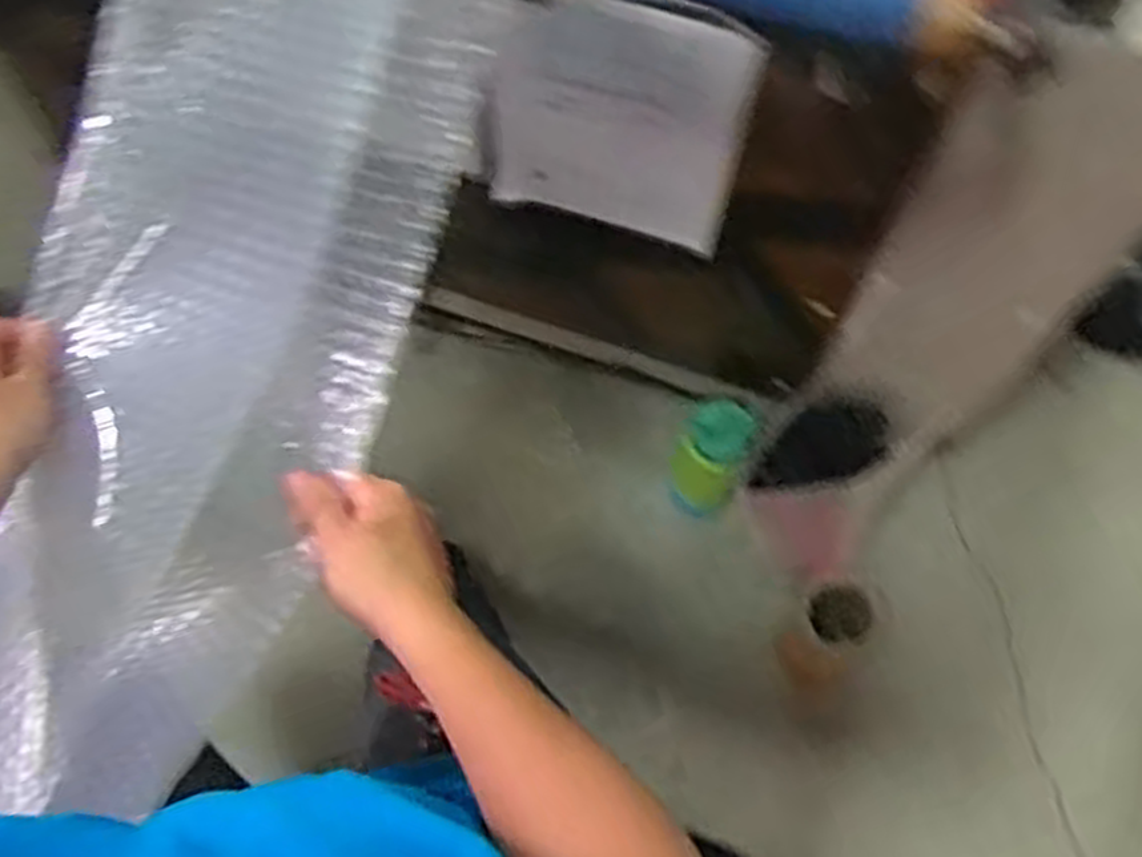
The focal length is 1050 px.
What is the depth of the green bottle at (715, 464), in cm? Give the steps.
Edges: (734, 400), (687, 511)
Real size ≈ 14.5 cm
Size in pixels = sqrt((734 - 687)^2 + (511 - 400)^2) = 121 px
Depth = focal length * real size / size in pixels = 1050 * 14.5 / 121 = 125.8 cm
